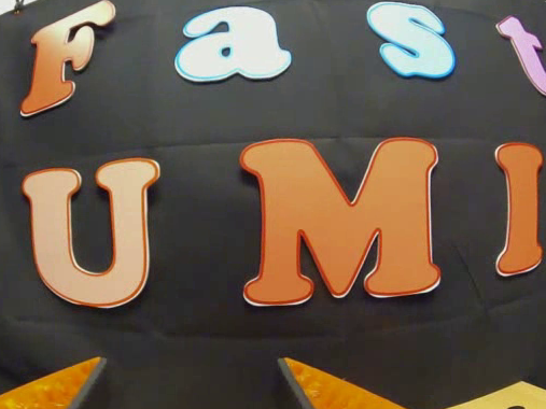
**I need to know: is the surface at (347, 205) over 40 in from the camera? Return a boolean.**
false

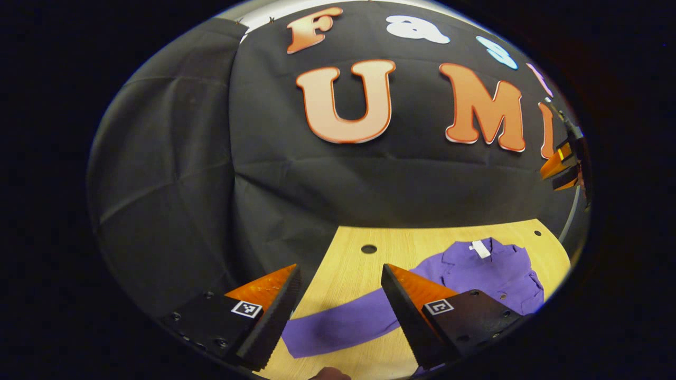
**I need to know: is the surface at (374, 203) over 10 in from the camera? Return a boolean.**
true

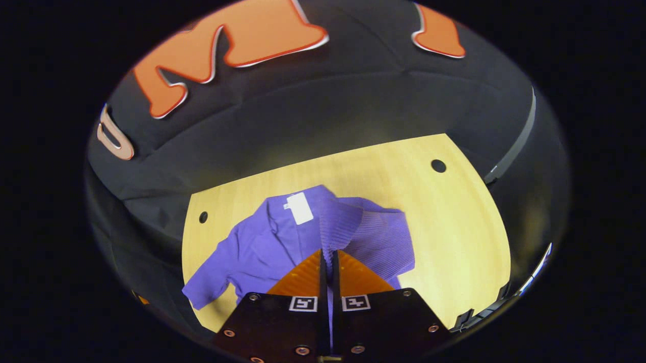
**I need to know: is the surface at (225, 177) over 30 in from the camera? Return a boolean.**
false

